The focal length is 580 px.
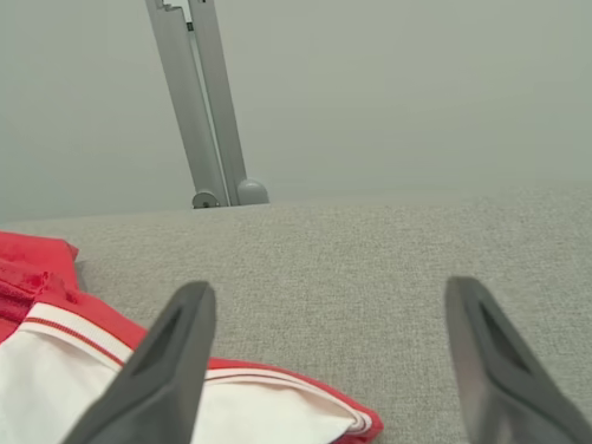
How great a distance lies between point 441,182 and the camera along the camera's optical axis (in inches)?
29.83

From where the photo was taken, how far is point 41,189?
0.81 metres

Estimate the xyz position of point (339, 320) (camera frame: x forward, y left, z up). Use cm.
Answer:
(31.2, -2.4, -5.3)

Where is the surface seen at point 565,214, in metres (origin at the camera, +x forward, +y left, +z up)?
(0.392, -0.183, 0.005)

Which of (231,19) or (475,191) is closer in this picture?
(475,191)

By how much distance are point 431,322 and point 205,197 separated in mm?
537

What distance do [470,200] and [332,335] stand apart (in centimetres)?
18.3

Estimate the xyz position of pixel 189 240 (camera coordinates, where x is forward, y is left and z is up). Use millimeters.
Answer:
(421, 76, -14)

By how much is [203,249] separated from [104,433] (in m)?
0.33

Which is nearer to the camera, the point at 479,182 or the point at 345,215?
the point at 345,215

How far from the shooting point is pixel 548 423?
2.97 inches

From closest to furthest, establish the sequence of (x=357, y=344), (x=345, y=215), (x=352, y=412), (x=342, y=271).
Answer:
(x=352, y=412), (x=357, y=344), (x=342, y=271), (x=345, y=215)

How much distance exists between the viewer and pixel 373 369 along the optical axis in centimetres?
27.8

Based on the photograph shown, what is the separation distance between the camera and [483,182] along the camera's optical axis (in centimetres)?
75.2

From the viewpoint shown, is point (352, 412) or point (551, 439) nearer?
point (551, 439)

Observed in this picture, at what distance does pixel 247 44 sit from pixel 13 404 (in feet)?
1.81

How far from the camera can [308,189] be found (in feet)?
2.57

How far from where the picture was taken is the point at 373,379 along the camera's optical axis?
0.895ft

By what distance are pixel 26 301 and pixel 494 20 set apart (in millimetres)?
579

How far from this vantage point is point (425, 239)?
0.38m

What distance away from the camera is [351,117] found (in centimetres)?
72.9

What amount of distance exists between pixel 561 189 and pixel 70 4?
56.8 cm

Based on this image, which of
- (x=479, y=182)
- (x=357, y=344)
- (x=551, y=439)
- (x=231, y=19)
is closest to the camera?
(x=551, y=439)
